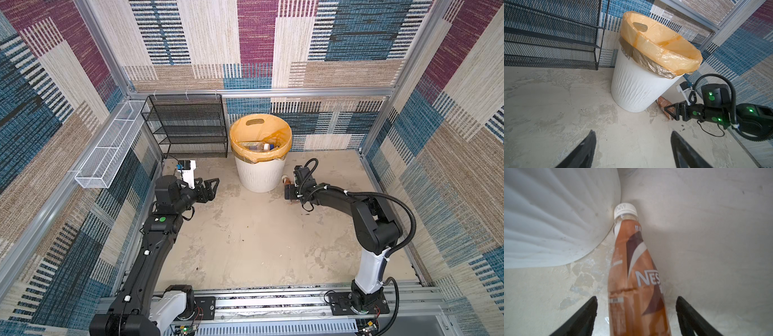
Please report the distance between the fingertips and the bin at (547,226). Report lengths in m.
Around 0.095 metres, I'd say.
